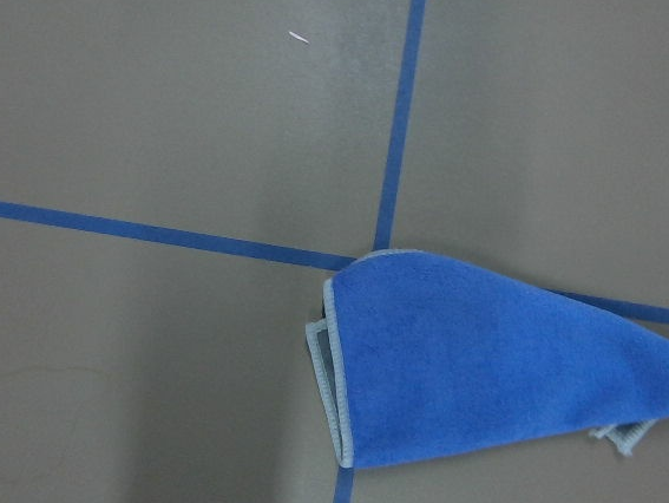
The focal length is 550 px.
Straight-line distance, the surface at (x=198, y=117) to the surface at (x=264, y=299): 5.0 inches.
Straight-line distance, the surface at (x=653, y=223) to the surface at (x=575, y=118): 3.4 inches.
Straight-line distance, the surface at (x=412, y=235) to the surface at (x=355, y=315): 2.5 inches.
